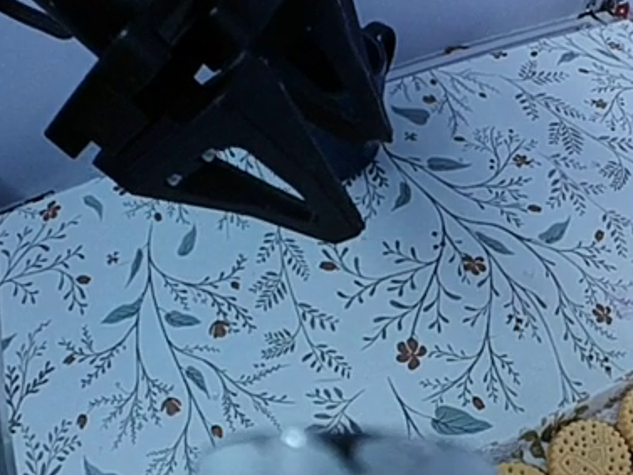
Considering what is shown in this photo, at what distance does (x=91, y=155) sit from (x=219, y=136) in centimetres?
35.2

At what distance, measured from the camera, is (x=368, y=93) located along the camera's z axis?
0.208m

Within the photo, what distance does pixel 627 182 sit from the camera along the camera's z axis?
392 mm

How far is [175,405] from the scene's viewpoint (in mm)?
315

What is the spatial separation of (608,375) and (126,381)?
0.288 meters

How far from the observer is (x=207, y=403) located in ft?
1.035

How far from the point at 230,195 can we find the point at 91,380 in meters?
0.207

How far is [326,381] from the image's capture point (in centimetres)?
31.9

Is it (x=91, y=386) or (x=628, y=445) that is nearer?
(x=628, y=445)

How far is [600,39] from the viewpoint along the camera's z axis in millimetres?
509

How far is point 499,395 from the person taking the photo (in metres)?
0.304

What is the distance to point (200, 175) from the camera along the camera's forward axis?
181 millimetres

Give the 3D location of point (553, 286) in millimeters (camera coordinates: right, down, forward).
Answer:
(151, 32, 344)

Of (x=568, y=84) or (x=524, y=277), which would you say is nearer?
(x=524, y=277)

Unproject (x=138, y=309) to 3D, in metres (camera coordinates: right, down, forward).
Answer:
(-0.115, 0.047, 0.357)

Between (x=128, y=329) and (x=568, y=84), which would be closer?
(x=128, y=329)

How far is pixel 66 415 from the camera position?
1.026 ft

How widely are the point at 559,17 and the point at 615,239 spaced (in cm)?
35.5

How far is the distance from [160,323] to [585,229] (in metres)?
0.292

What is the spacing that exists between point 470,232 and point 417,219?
0.124 feet

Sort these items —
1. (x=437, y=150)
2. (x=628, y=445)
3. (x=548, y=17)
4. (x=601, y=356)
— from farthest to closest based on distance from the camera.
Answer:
(x=548, y=17)
(x=437, y=150)
(x=601, y=356)
(x=628, y=445)

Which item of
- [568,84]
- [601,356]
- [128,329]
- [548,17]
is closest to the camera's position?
[601,356]

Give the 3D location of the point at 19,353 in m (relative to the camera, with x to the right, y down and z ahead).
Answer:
(-0.198, 0.078, 0.341)
